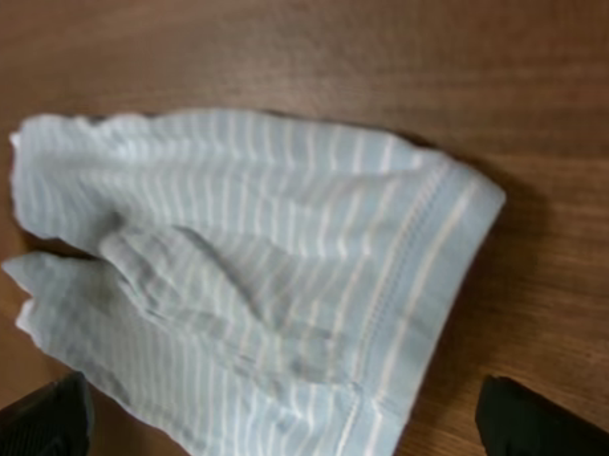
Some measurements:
(1) For the garment at pixel (281, 231), what's the left/right correction for the gripper, in mm?
Solution: left: 6 mm
(2) How deep is the garment at pixel (281, 231) relative to the fingertips, in the gripper's pointing direction, in mm?
Solution: 92 mm
